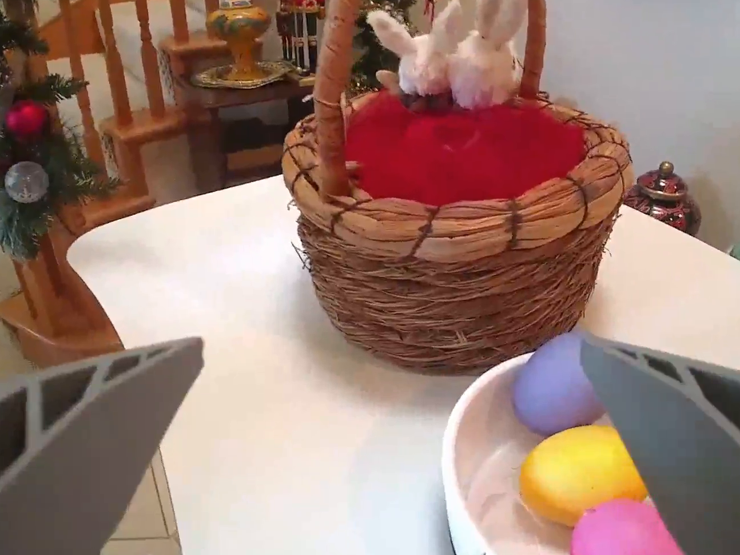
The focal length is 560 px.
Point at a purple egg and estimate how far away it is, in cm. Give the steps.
Position in the image: (557, 399)
Edge pixels: (539, 347), (565, 429)
Size in pixels = sqrt((565 - 539)**2 + (429 - 347)**2) = 86 px
Physical size ~ 3.7 cm
Distance = focal length * physical size / size in pixels = 560 * 3.7 / 86 = 24.1 cm
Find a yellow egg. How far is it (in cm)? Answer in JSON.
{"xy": [582, 467], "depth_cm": 21.7}
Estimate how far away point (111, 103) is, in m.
1.41
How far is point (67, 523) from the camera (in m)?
0.07
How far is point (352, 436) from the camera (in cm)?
29.4
